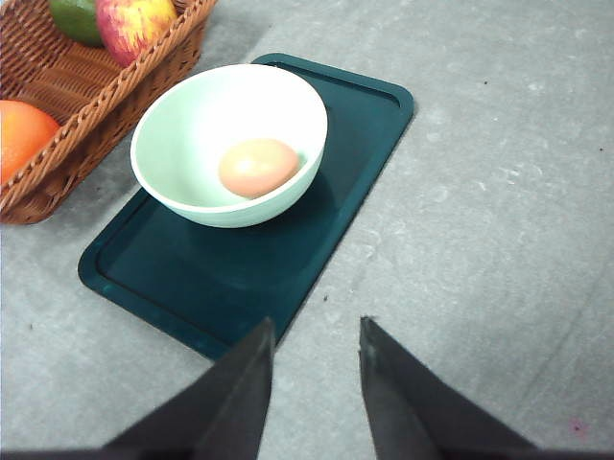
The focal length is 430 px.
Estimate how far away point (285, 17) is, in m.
0.46
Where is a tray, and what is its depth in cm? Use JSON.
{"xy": [203, 283], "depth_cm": 30.3}
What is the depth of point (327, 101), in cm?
38.3
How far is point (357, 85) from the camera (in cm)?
38.4
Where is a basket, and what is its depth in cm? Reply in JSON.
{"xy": [106, 109], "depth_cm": 32.7}
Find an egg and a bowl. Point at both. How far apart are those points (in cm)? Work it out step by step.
Egg: at (256, 165), depth ≈ 29.9 cm
Bowl: at (226, 105), depth ≈ 33.8 cm
Gap across the image ≈ 5.9 cm
Depth gap = 33.8 - 29.9 = 3.9 cm
Distance = √(gap across the image² + depth gap²) = √(5.9² + 3.9²) = 7.1 cm
